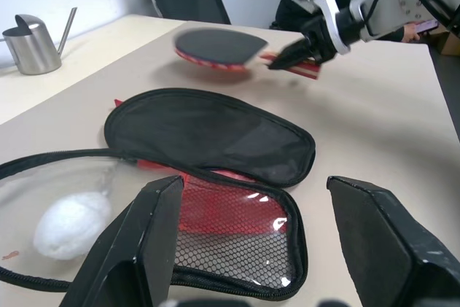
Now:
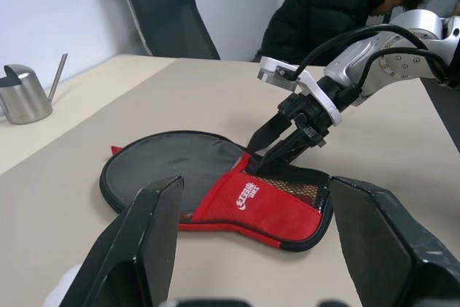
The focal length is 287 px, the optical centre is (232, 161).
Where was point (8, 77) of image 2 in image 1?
[19, 27]
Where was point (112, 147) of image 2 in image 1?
[116, 100]
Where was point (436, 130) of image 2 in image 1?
[435, 103]
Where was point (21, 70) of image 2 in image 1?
[32, 20]
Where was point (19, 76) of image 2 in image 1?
[29, 26]
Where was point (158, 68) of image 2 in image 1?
[167, 29]
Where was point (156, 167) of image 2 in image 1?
[157, 119]
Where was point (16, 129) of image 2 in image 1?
[25, 79]
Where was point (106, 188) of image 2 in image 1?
[108, 134]
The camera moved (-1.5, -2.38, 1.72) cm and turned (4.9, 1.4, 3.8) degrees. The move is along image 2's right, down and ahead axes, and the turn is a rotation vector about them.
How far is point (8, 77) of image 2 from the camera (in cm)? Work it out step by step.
In image 1: (19, 27)
Lens distortion: too large to triangulate
Estimated depth ~ 49.8 cm
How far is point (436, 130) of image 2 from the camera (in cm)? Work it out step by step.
In image 1: (435, 103)
Lens distortion: small
Without the rotation = (435, 103) rotated by (-4.9, -1.4, -3.8) degrees = (418, 116)
Parallax in x = 418 - 436 = -18 px
Pixels from centre = 418 - 232 = 186 px
Depth = (focal length * move right - pixels from centre * move ahead) / parallax = (287 * (-1.5) - 186 * 1.72) / (-18) = (-430.5 - 319.92) / (-18) = -750.42 / (-18) = 41.7 cm
